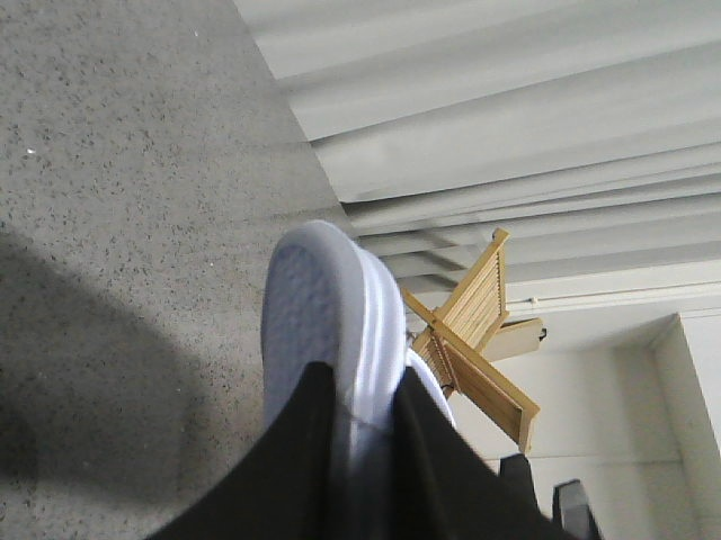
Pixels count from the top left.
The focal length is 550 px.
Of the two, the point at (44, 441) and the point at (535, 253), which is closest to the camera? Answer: the point at (44, 441)
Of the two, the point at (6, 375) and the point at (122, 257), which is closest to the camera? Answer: the point at (6, 375)
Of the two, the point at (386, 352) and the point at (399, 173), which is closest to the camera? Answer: the point at (386, 352)
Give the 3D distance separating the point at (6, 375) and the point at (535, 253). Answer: 105.1 cm
